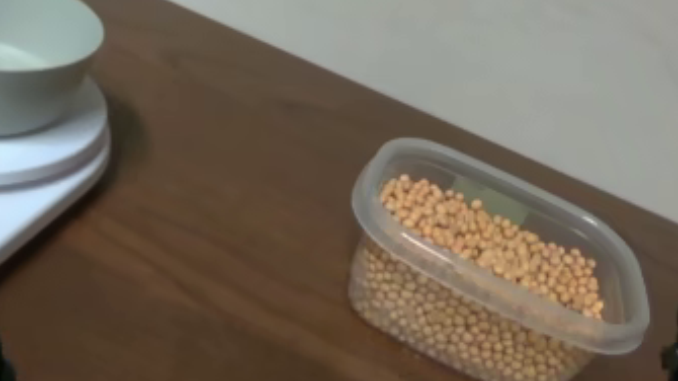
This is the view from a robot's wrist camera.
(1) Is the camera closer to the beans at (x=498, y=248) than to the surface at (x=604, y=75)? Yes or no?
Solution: yes
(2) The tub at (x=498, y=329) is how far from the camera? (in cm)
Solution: 33.0 centimetres
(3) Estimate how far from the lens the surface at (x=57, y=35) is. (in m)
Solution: 0.368 metres
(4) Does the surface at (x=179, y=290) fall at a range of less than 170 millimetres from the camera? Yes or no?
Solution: no
